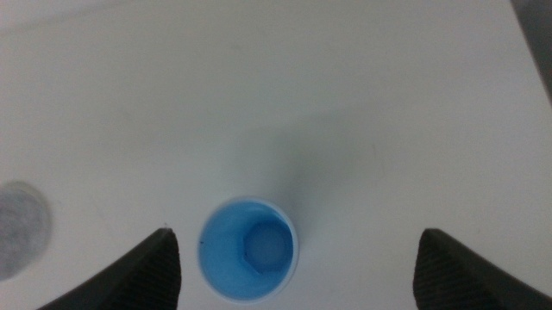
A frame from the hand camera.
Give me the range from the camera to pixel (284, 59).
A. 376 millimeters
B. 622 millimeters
A
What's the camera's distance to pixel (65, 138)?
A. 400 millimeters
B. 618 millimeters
A
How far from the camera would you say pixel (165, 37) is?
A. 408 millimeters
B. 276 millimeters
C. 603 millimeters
A
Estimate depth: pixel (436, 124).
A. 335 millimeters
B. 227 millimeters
A
